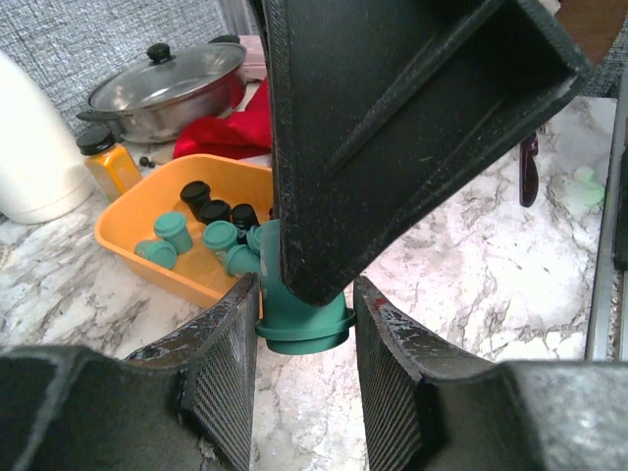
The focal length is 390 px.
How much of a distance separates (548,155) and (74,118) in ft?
2.422

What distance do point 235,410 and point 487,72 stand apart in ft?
0.317

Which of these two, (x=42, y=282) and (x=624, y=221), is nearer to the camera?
(x=624, y=221)

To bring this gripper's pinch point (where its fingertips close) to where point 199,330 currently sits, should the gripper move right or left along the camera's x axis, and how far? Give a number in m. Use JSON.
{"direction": "left", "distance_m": 0.021}

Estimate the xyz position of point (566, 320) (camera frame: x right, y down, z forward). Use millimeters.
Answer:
(212, 70, 319)

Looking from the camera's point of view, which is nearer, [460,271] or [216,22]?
[460,271]

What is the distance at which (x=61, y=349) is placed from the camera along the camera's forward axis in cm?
3.6

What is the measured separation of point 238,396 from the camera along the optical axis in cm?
9.4

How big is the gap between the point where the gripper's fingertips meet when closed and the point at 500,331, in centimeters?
24.4

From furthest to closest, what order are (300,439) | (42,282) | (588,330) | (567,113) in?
(567,113) > (42,282) > (588,330) > (300,439)

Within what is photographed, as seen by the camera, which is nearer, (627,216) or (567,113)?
(627,216)

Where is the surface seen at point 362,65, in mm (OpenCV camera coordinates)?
(11, -37, 83)

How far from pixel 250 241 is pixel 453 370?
333mm

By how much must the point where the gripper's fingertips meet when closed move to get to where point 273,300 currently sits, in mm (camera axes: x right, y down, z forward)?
(-7, 3, -24)

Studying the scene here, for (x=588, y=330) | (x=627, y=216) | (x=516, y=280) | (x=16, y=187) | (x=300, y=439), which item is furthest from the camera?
(x=16, y=187)

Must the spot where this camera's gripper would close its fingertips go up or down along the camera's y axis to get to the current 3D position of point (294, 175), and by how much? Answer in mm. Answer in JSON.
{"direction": "up", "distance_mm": 32}

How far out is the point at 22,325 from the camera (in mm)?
402

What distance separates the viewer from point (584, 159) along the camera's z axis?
45.9 cm

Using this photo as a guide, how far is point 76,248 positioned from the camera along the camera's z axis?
0.479 m

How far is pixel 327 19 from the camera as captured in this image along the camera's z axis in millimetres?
81

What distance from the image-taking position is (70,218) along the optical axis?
0.527 meters

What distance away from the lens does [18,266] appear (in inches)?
18.51

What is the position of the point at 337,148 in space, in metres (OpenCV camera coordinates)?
(0.005, -0.020, 0.089)

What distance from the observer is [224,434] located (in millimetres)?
80

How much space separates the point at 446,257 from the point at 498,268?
0.048 m

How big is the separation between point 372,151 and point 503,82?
0.032 meters
